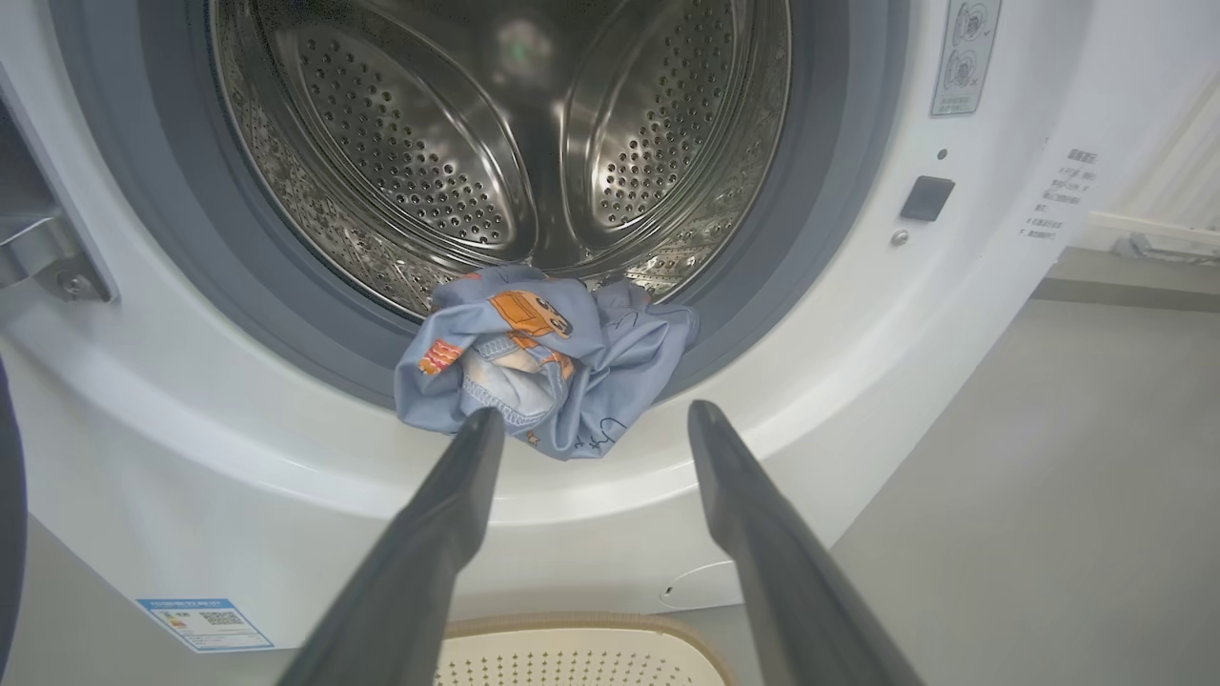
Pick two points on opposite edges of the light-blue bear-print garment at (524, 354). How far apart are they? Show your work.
Real size: about 12.9 cm
Edge pixels: (420, 331), (664, 386)
Size in pixels = sqrt((664 - 420)^2 + (386 - 331)^2) = 250 px
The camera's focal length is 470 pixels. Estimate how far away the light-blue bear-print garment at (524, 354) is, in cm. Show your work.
Distance from the camera = focal length * real size / size in pixels = 470 * 12.9 / 250 = 24.3 cm
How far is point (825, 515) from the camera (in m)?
0.384
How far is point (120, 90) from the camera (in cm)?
15.0
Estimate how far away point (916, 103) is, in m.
0.201
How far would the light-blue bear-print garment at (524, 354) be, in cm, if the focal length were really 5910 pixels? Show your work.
Distance from the camera = focal length * real size / size in pixels = 5910 * 12.9 / 250 = 305.0 cm
